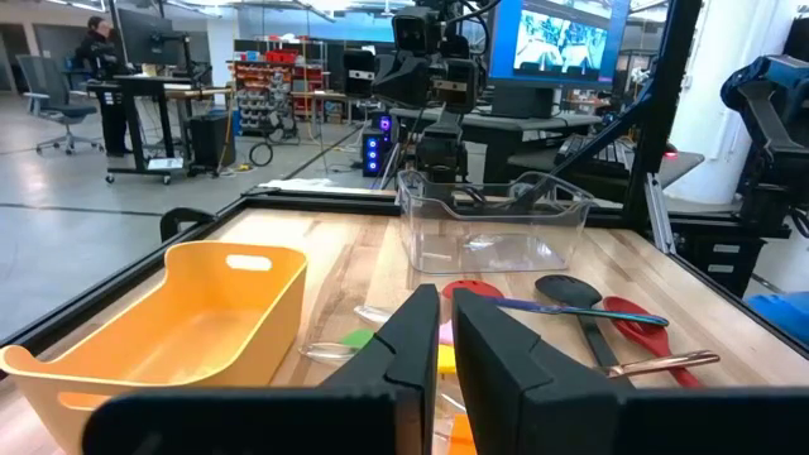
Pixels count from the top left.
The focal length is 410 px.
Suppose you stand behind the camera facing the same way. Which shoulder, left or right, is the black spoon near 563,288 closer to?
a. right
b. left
a.
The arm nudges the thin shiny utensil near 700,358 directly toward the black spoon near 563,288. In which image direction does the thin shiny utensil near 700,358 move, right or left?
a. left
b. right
a.
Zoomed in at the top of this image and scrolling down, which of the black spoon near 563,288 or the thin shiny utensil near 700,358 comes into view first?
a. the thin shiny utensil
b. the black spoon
b.
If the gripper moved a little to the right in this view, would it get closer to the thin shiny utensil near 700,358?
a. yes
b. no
a.
